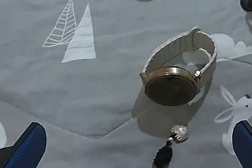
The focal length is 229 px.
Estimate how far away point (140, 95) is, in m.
0.20
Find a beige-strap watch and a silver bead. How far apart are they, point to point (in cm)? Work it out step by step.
Beige-strap watch: pixel (177, 71), depth ≈ 17.3 cm
Silver bead: pixel (179, 133), depth ≈ 18.2 cm
Offset across the image ≈ 5.3 cm
Depth offset = 18.2 − 17.3 = 0.9 cm
Distance = √(offset across the image² + depth offset²) = √(5.3² + 0.9²) = 5.4 cm
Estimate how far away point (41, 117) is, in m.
0.19
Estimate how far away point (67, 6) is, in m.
0.27
